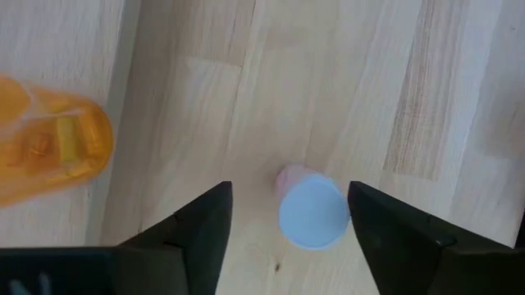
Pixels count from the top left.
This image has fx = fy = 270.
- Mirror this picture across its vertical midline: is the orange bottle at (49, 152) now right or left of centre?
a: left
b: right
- b: right
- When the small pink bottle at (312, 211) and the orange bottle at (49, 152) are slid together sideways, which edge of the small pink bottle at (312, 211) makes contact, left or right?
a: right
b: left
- b: left
